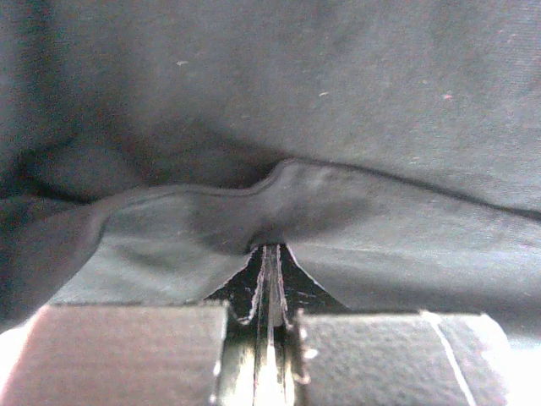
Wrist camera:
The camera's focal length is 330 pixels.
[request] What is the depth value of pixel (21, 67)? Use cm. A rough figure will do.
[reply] 9 cm
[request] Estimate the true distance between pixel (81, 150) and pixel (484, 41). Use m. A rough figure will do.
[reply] 0.13 m
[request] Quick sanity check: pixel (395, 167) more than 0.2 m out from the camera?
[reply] No
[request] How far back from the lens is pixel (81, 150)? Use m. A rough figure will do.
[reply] 0.11 m
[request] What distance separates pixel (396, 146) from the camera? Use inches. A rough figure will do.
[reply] 4 in
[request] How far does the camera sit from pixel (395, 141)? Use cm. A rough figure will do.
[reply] 11 cm
